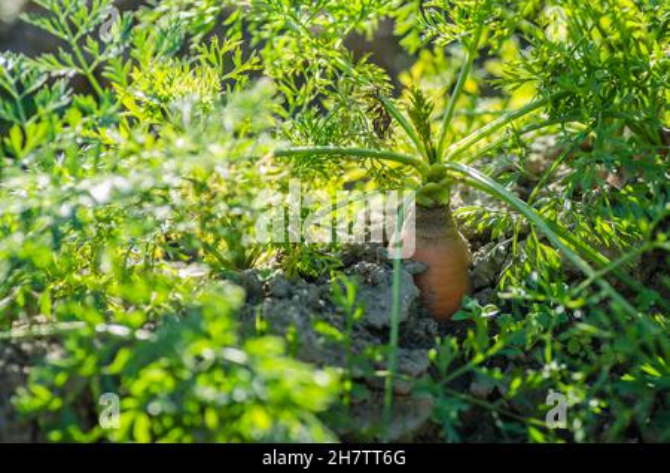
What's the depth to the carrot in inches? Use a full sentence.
The estimated depth of the carrot from the camera is 30.0 in.
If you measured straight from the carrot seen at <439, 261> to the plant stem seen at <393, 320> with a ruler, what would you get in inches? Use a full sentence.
The carrot seen at <439, 261> and the plant stem seen at <393, 320> are 5.6 in apart.
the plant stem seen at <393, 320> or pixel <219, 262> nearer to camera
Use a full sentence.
Of the plant stem seen at <393, 320> and pixel <219, 262>, the one in front from the camera's view is the plant stem seen at <393, 320>.
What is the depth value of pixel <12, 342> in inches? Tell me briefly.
From the lens, pixel <12, 342> is about 25.1 in away.
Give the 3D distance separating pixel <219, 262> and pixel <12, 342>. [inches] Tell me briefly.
Straight-line distance, pixel <219, 262> to pixel <12, 342>: 6.1 in.
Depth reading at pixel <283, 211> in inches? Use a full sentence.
From where the picture was taken, pixel <283, 211> is about 29.2 in away.
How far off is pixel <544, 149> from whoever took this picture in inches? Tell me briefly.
The depth at pixel <544, 149> is 36.0 in.
